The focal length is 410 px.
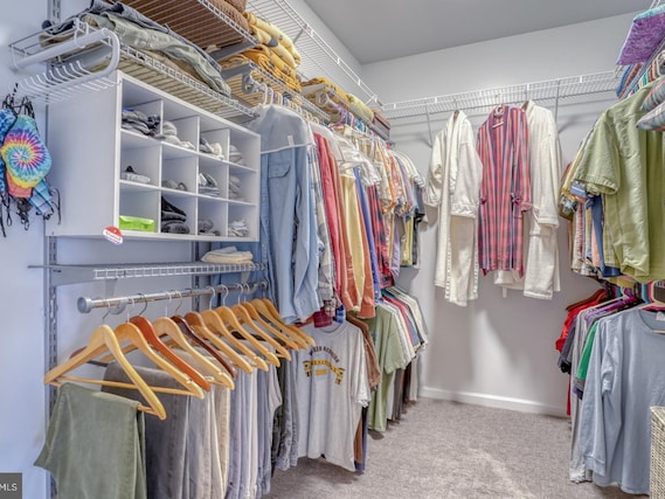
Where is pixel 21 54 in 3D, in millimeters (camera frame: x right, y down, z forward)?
(-922, -579, 1192)

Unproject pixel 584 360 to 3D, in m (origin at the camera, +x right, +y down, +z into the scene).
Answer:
(1.24, 0.55, 2.09)

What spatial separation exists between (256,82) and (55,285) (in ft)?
3.70

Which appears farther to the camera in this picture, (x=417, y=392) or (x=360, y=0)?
(x=417, y=392)

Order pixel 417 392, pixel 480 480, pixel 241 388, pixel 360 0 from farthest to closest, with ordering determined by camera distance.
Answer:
pixel 417 392 > pixel 360 0 > pixel 480 480 > pixel 241 388

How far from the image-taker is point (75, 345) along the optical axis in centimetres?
133

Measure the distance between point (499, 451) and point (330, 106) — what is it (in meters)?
2.24

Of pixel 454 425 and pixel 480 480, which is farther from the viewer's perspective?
pixel 454 425

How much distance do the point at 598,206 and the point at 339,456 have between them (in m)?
1.71

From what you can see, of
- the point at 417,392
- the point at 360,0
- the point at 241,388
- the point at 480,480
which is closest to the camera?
the point at 241,388

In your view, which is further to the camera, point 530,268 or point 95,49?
point 530,268

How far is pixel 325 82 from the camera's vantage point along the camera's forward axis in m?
2.36

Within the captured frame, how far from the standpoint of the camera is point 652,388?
1896mm

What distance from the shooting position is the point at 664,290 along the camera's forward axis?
199cm

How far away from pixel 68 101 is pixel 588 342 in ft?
7.91

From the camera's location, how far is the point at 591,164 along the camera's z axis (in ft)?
5.61

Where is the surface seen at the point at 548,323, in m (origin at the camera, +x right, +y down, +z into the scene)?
(1.59, 0.54, 3.12)

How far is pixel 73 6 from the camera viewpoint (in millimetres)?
1349

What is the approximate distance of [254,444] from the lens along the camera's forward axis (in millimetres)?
1392

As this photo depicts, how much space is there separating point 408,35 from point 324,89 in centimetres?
123

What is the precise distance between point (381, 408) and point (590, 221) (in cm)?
157

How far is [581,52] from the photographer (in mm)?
3026

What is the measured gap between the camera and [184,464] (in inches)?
43.1
